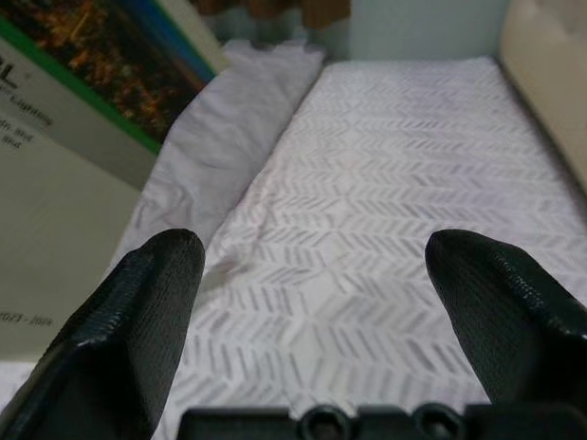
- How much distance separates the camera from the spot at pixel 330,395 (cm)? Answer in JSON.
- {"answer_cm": 35}
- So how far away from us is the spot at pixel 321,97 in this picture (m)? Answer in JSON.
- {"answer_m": 0.82}
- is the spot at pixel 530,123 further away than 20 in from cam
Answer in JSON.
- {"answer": true}
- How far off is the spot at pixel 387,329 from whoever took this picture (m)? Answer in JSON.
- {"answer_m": 0.39}
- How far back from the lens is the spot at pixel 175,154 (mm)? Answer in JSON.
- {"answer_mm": 635}
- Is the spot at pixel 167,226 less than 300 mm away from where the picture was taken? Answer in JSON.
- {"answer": false}
